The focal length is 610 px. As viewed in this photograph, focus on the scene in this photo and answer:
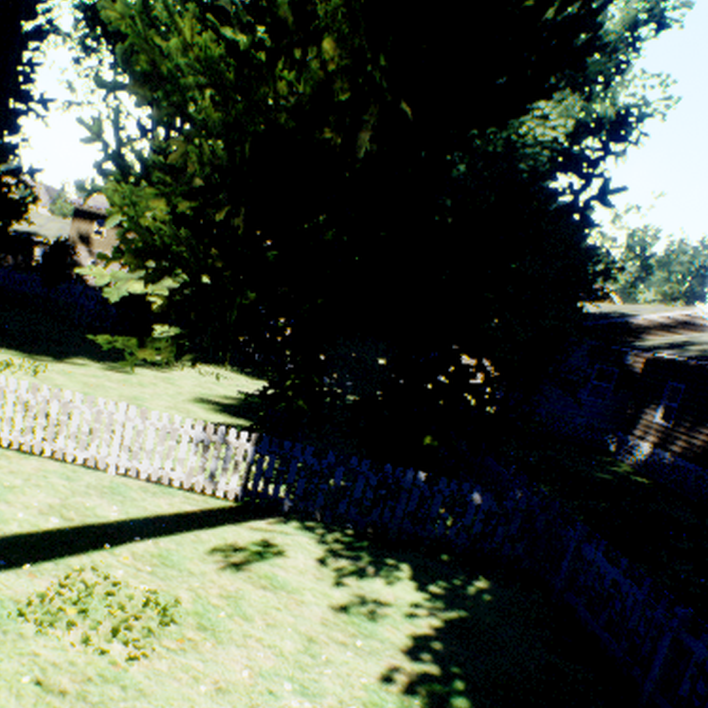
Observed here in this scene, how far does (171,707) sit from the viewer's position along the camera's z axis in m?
4.91

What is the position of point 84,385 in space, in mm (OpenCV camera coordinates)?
(-7540, 890, 15927)

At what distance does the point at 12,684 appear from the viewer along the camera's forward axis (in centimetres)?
456

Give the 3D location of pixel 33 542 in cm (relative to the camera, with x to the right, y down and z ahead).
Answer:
(-407, 239, 697)

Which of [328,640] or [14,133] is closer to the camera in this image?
[328,640]

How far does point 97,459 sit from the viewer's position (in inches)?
389

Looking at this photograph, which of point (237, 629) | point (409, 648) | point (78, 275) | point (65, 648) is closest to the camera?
point (65, 648)

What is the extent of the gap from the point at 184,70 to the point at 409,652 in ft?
34.1

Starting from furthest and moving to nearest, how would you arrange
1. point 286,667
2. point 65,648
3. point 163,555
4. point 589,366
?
point 589,366 > point 163,555 > point 286,667 > point 65,648

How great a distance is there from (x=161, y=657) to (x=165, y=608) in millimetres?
858

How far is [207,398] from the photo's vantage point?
18.3 meters

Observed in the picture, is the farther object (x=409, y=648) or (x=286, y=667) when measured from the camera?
(x=409, y=648)

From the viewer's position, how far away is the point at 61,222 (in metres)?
58.9

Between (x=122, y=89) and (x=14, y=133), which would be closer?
(x=122, y=89)

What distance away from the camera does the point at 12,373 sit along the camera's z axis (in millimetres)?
15051

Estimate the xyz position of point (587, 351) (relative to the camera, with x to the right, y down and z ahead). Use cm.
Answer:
(995, 8, 2857)

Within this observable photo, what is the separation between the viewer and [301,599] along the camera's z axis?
24.7 feet

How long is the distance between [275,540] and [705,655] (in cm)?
542

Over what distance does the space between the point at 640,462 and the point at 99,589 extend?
2339 cm

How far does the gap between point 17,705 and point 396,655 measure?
4.11m

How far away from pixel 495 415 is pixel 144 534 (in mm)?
7689

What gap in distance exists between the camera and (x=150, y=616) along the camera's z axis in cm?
617

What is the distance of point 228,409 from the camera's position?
1745cm
